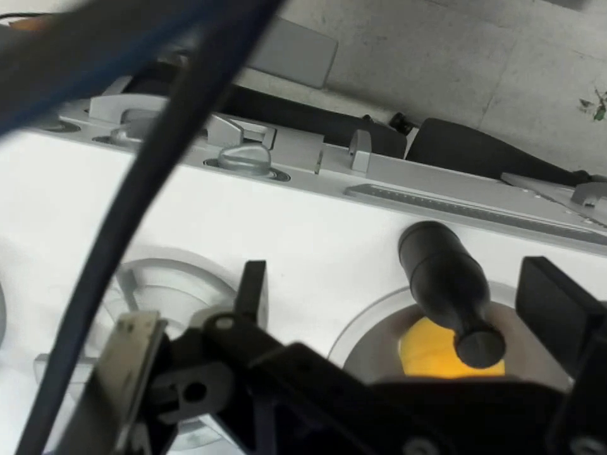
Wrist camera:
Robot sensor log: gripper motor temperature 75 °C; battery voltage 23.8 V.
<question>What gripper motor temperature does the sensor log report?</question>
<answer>The reported gripper motor temperature is 75 °C.</answer>
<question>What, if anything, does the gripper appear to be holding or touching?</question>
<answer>Apparently nothing.</answer>
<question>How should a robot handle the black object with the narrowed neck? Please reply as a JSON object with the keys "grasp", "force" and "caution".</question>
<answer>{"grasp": "close the fingers around the wider part of the body", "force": "moderate", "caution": "lift it clear of the dish before moving sideways"}</answer>
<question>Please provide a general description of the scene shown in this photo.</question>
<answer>The camera looks down on a white surface with a grey edge that carries knobs and other raised fittings, with a grey floor beyond it. On the surface are a grey ring-shaped fixture and a round metallic dish containing a yellow item, with a black bottle-shaped object above it. Dark gripper parts and a blurred black cable occupy the foreground.</answer>
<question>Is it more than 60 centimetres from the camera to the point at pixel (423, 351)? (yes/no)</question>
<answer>no</answer>
